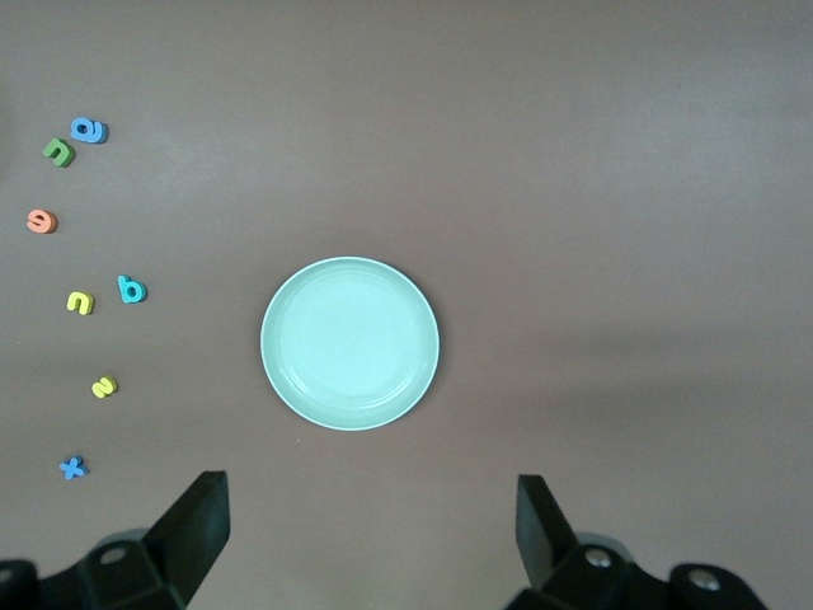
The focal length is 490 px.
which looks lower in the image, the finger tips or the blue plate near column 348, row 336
the finger tips
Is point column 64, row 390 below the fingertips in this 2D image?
no
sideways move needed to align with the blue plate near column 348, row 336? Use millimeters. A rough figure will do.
left: 55 millimetres
